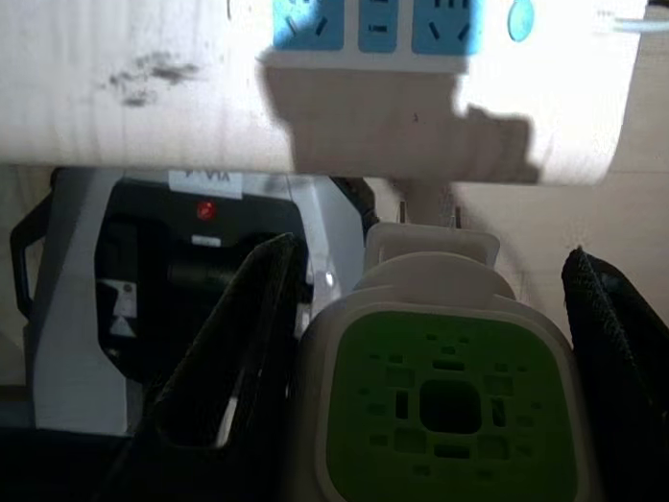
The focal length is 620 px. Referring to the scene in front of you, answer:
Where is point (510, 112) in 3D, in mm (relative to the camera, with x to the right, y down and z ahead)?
(93, -73, 323)

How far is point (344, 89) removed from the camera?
32.7 cm

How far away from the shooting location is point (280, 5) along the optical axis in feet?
1.004

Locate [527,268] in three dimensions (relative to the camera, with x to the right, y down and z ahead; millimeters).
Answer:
(382, 33, 1195)

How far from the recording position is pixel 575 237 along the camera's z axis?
1161 mm

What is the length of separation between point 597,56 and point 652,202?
36.93 inches

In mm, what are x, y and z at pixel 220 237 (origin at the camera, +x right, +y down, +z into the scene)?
(-180, -21, 1004)

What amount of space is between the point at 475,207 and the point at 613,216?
0.265 metres

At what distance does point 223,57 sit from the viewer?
1.074 feet

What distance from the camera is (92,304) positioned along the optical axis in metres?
1.049

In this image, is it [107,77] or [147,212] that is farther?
[147,212]

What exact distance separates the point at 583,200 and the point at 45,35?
3.329 ft

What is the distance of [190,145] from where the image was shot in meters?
0.345

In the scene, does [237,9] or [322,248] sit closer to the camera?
[237,9]

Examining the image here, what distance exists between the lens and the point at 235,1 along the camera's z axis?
31.7cm

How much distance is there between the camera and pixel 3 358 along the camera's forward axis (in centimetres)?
141.7

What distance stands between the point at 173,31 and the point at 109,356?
2.833 ft

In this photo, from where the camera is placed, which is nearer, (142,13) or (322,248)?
(142,13)

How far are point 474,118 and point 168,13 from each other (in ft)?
0.540

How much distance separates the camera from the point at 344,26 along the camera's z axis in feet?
0.996

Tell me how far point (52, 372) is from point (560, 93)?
1.032 m
